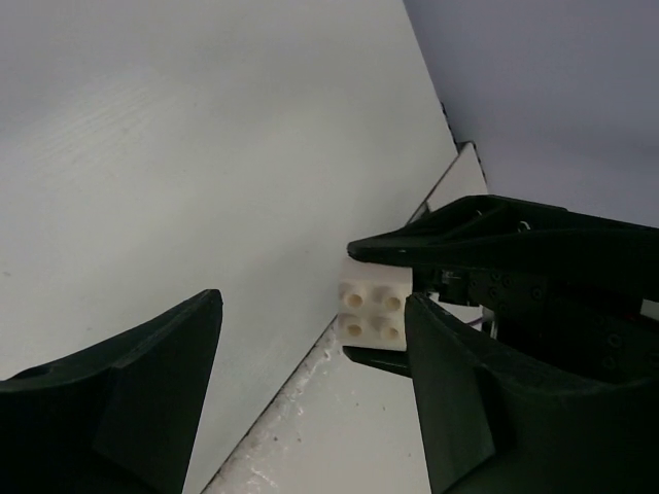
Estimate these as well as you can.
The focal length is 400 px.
(1) What forward advance puts the fingertips level with the white lego near (x=374, y=290) in mm? Roughly is fine.
Solution: I'd say 14mm.
(2) The gripper needs to line up with the white lego near (x=374, y=290); what side-to-side move does that take in mm? Roughly is fine.
Solution: Around 26mm to the right.
